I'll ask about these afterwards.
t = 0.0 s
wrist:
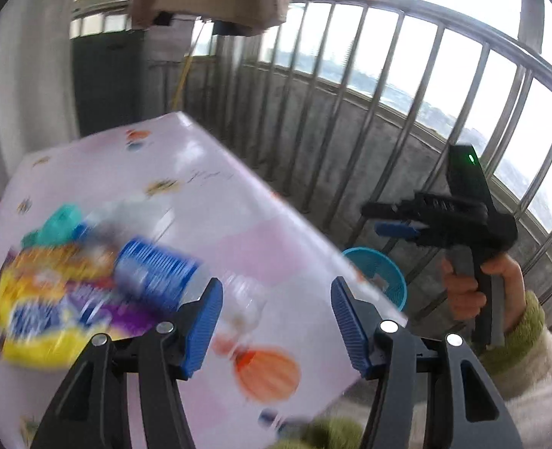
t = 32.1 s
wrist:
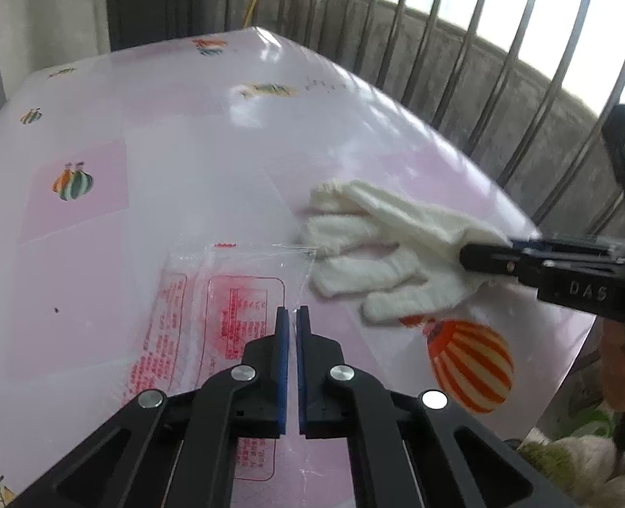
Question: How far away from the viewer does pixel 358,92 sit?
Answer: 34.4 cm.

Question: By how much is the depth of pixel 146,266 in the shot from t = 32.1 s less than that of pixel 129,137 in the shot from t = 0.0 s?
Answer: 34.9 cm.

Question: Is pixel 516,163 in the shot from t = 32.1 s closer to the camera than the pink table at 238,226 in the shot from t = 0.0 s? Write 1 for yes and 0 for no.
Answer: 0

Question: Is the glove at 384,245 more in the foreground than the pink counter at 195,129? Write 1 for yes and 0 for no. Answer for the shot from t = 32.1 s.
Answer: 1

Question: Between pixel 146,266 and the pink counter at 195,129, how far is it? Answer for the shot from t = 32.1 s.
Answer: 14.7 cm.

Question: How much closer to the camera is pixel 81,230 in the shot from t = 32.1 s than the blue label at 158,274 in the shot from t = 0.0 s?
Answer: 3.3 cm.

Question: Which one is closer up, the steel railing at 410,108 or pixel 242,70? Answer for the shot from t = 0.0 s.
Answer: The steel railing at 410,108.

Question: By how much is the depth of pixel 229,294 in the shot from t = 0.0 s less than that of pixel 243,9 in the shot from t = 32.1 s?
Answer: 88.0 cm.

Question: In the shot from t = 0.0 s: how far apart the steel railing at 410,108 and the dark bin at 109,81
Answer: 113.4 cm.

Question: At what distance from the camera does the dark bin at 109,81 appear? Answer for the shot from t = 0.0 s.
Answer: 63.6 cm.

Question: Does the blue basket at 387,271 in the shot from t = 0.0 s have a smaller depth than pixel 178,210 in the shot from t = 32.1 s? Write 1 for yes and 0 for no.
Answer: 0

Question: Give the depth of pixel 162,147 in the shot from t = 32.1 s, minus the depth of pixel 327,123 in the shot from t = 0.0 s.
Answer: -74.8 cm.

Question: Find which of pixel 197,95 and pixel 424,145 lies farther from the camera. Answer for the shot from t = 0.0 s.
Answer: Pixel 197,95.

